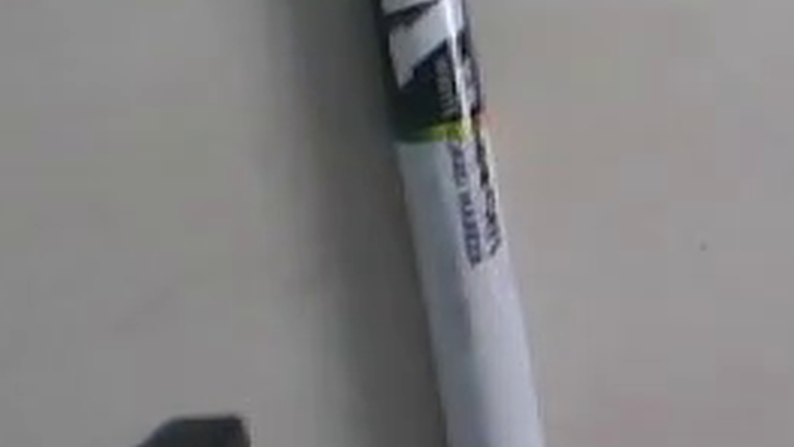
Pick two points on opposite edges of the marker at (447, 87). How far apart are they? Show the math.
True span ≈ 1.4 cm
Endpoints: (391, 98), (480, 81)
Span in pixels = √((480 - 391)² + (98 - 81)²) = 91 px
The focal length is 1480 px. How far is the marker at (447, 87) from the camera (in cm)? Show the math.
Depth = focal length × true span / span in pixels = 1480 × 1.4 / 91 = 22.8 cm
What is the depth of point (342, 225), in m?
0.24
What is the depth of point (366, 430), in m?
0.24
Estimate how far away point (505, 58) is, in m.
0.24
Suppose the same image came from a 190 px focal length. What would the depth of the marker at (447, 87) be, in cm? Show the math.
Depth = focal length × true span / span in pixels = 190 × 1.4 / 91 = 2.9 cm
